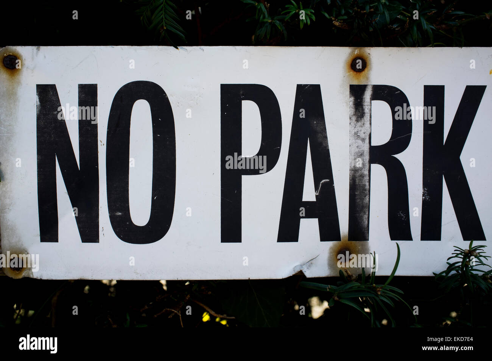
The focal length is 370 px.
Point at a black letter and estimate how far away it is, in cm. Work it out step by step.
Pixel: (123, 162)
Opposite edges: (141, 81), (141, 244)
Apparent size = 244 − 81 = 163 px
Real size ≈ 9.3 cm
Depth = focal length × real size ÷ apparent size = 370 × 9.3 ÷ 163 = 21.1 cm
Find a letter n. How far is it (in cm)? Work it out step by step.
Pixel: (67, 164)
Opposite edges: (53, 84), (83, 242)
Apparent size = √((83 − 53)² + (242 − 84)²) = 161 px
Real size ≈ 9.2 cm
Depth = focal length × real size ÷ apparent size = 370 × 9.2 ÷ 161 = 21.1 cm
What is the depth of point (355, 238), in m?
0.214
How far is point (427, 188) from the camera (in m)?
0.213
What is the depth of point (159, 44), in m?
0.218
